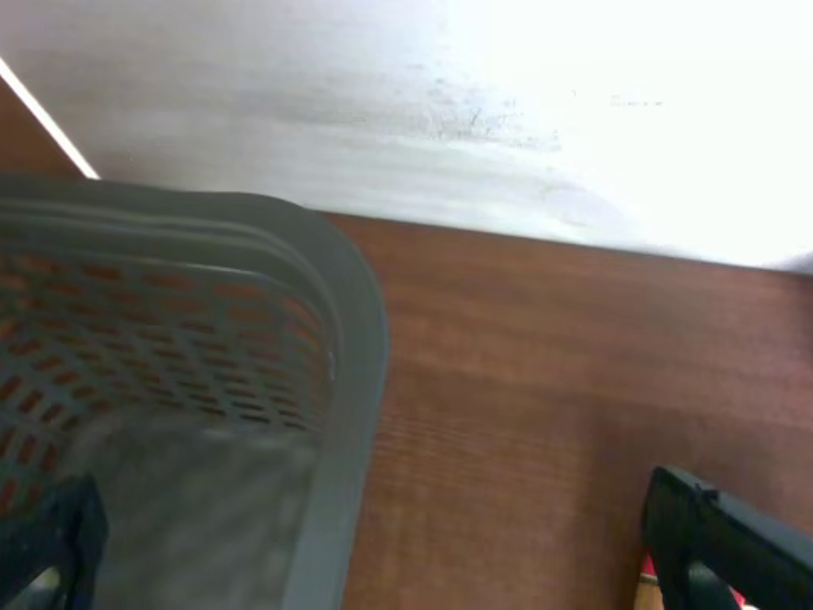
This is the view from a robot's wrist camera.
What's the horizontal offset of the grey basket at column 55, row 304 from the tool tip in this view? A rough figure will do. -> 18 cm to the left.
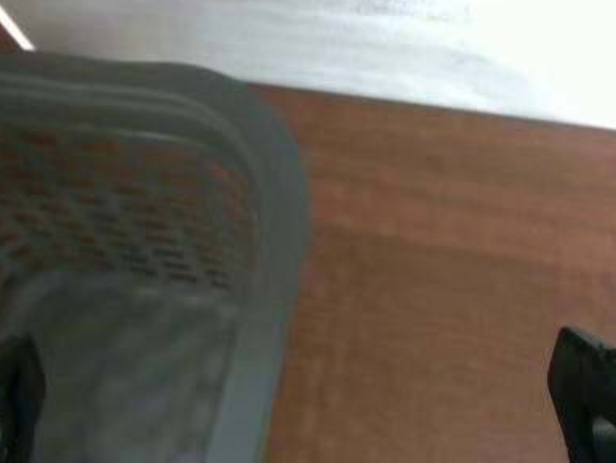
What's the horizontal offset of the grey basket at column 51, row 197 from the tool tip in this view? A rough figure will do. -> 16 cm to the left.
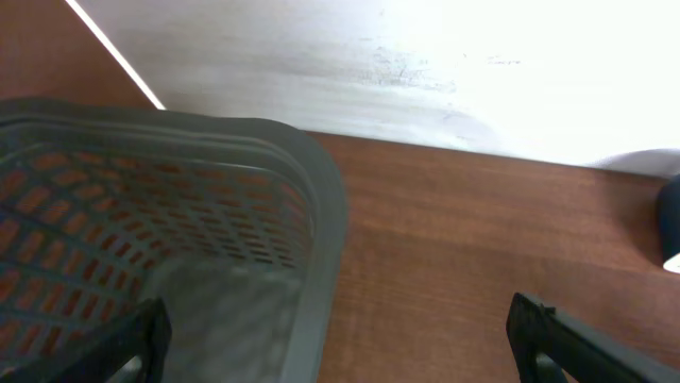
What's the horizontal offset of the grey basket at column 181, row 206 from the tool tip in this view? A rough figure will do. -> 15 cm to the left.
